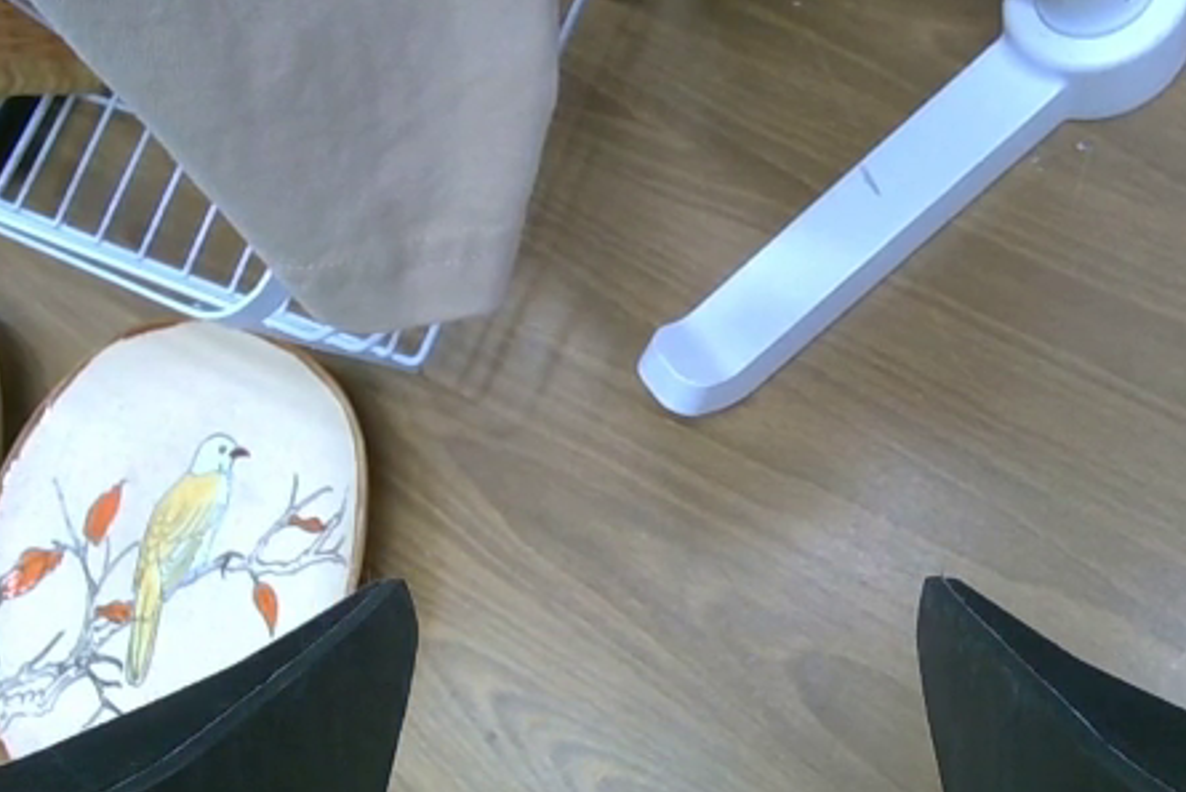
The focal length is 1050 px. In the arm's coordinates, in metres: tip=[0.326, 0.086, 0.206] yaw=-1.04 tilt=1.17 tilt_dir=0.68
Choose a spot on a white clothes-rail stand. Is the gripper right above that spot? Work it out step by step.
White clothes-rail stand: pixel (1102, 6)
Spot straight below the gripper: (890, 687)
Gap right in the picture: about 0.083 m
Gap up in the picture: about 0.194 m
Picture right, in the arm's axes = (cos(yaw), sin(yaw)) = (cos(-1.04), sin(-1.04)) = (0.506, -0.862)
Picture up, in the arm's axes = (-sin(yaw), cos(yaw)) = (0.862, 0.506)
Move = gap right * picture right + gap up * picture up = 0.083 * (0.506, -0.862) + 0.194 * (0.862, 0.506) = (0.209, 0.027) m
Target = tip + move = (0.326, 0.086) + (0.209, 0.027) = (0.535, 0.113) m
Distance to move = sqrt(0.209^2 + 0.027^2) = 0.211 m
Lined up (within 0.02 m)? 0.211 >= 0.02, so no
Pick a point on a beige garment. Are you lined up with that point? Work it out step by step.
Beige garment: pixel (318, 6)
Spot straight below the gripper: (890, 687)
Gap right in the picture: about -0.073 m
Gap up in the picture: about 0.123 m
Picture right, in the arm's axes = (cos(yaw), sin(yaw)) = (cos(-1.04), sin(-1.04)) = (0.506, -0.862)
Picture up, in the arm's axes = (-sin(yaw), cos(yaw)) = (0.862, 0.506)
Move = gap right * picture right + gap up * picture up = -0.073 * (0.506, -0.862) + 0.123 * (0.862, 0.506) = (0.069, 0.125) m
Target = tip + move = (0.326, 0.086) + (0.069, 0.125) = (0.395, 0.211) m
Distance to move = sqrt(0.069^2 + 0.125^2) = 0.143 m
Lined up (within 0.02 m)? 0.143 >= 0.02, so no
